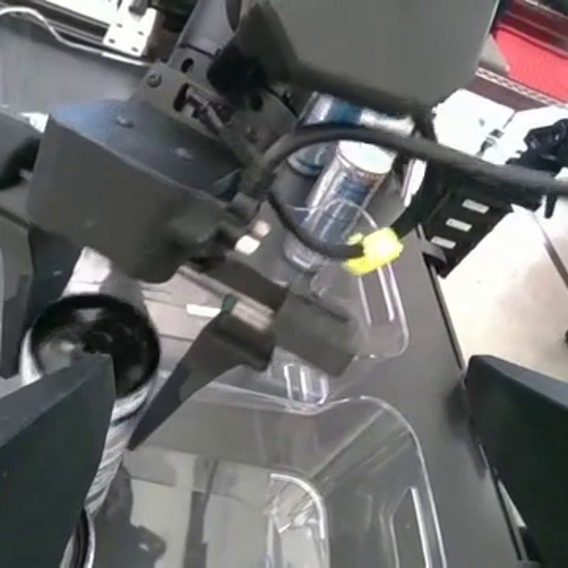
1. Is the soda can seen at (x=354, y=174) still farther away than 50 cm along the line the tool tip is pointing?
No
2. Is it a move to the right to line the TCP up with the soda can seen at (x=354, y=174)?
Yes
